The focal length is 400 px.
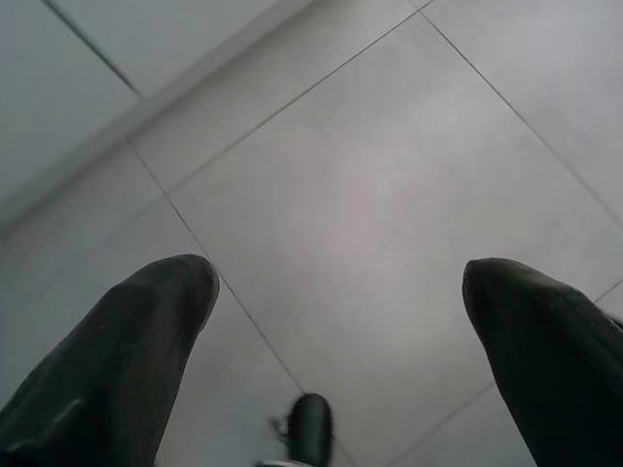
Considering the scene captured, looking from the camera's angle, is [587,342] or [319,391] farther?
[319,391]

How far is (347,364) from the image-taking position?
1.972 ft

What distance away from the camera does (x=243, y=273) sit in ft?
2.092

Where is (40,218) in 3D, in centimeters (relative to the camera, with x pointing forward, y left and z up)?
(74.8, 51.7, 2.0)

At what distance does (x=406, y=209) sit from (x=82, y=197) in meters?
0.580

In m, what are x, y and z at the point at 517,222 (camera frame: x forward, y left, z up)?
(0.614, -0.321, 0.010)

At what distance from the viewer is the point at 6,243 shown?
766 mm

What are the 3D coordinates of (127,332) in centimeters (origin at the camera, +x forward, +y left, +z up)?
(6.2, 2.9, -1.6)

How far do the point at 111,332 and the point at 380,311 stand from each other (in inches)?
22.50

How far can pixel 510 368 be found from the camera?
3.20 inches

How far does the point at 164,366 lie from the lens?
2.93 inches

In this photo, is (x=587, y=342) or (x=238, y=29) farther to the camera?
(x=238, y=29)

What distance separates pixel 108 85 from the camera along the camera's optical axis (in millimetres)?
538

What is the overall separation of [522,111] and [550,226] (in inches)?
7.62

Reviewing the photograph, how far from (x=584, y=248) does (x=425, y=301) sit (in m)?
0.257

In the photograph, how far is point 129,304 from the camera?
0.069 meters

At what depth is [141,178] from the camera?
0.694m

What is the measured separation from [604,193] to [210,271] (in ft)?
2.309

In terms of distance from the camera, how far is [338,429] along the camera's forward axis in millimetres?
590

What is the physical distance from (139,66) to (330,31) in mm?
344

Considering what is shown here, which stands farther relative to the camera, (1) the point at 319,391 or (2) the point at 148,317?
(1) the point at 319,391
